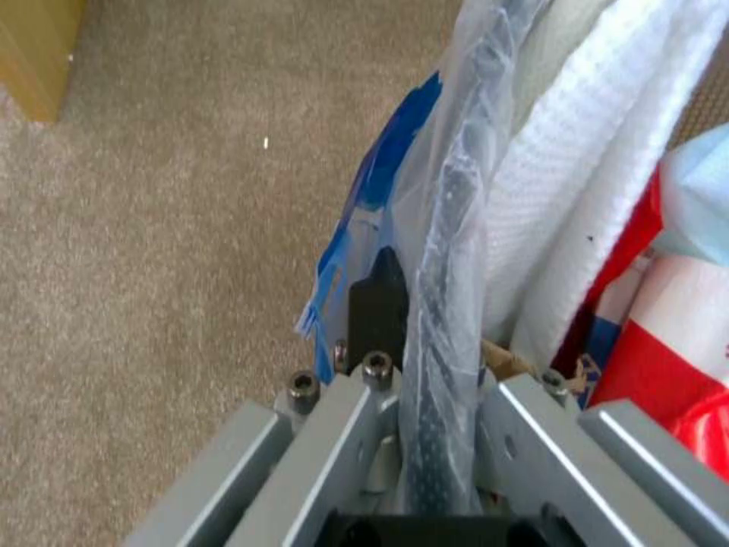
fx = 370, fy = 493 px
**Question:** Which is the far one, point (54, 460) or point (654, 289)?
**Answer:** Point (54, 460).

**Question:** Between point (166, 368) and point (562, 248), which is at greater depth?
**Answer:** Point (166, 368).

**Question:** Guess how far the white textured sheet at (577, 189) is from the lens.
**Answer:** 11.7 centimetres.

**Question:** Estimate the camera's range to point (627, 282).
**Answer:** 12.7 centimetres.

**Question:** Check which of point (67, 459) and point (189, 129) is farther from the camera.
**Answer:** Point (189, 129).

